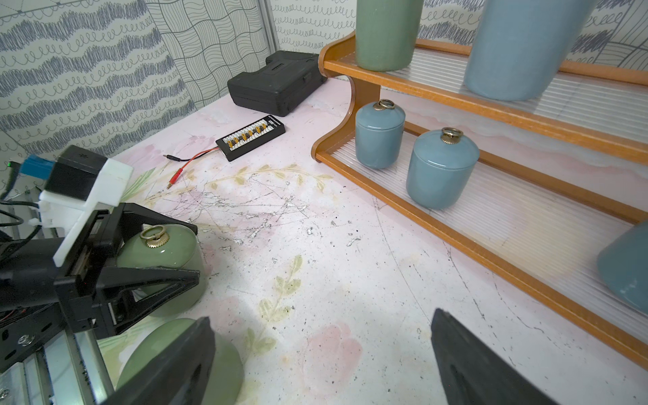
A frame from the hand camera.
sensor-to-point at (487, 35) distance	0.213 m
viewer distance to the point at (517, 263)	0.270 m
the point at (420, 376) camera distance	0.220 m
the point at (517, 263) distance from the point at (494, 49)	0.222 m
